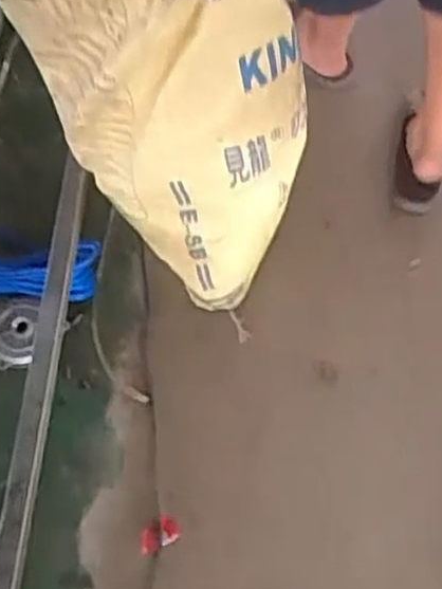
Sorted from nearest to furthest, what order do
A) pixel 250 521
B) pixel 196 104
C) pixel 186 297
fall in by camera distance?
1. pixel 196 104
2. pixel 250 521
3. pixel 186 297

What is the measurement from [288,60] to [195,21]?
171 mm

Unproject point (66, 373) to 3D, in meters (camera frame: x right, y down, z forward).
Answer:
(-0.250, 0.128, 1.249)

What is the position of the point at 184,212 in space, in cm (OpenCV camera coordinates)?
(-5.5, -12.4, 114.9)

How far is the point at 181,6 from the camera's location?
86.7cm

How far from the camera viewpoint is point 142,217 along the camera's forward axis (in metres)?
1.179

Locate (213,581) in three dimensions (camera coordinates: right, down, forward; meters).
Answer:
(-0.011, 0.410, 1.109)

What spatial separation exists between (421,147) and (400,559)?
65.8 cm

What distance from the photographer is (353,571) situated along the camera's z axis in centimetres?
112.5

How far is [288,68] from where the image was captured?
103.5 cm

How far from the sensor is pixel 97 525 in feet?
3.699

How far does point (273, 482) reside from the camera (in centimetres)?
117.1

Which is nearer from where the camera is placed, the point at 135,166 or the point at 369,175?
the point at 135,166

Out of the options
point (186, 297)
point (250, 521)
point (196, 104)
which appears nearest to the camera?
point (196, 104)

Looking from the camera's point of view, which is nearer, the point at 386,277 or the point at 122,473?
the point at 122,473

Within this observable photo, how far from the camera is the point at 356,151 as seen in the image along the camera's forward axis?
1326mm

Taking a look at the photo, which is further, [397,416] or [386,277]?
[386,277]

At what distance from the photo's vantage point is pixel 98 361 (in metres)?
1.257

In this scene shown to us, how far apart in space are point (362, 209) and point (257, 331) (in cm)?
28.6

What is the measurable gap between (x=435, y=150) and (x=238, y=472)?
623mm

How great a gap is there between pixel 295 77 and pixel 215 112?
5.02 inches

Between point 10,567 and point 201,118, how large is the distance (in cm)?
62.1

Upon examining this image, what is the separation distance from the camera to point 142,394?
1.215m
